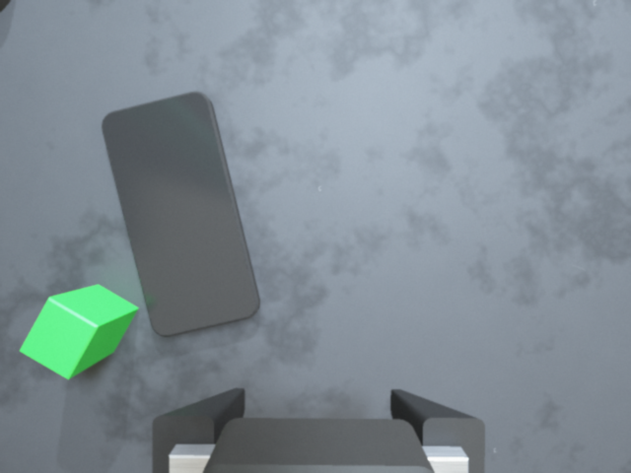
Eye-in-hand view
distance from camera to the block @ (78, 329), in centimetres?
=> 17.3 centimetres
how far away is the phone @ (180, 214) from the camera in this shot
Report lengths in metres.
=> 0.203 metres
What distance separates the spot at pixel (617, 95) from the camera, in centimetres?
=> 20.3 centimetres
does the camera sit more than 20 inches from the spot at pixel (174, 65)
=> no
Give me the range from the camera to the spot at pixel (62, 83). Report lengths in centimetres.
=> 20.9 centimetres
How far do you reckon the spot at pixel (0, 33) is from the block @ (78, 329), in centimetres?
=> 21.7 centimetres
